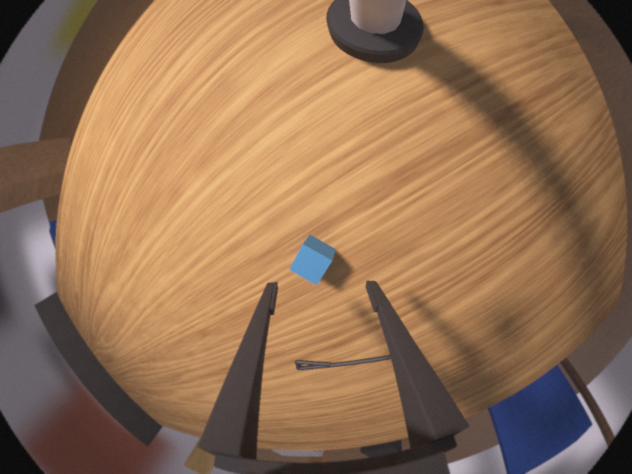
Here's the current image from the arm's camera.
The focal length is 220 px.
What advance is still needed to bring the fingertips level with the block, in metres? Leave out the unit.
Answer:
0.045
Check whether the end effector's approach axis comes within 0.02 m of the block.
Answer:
yep
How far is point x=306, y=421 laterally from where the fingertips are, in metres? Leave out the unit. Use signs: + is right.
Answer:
-0.022
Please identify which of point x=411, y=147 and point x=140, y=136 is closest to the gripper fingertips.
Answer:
point x=411, y=147
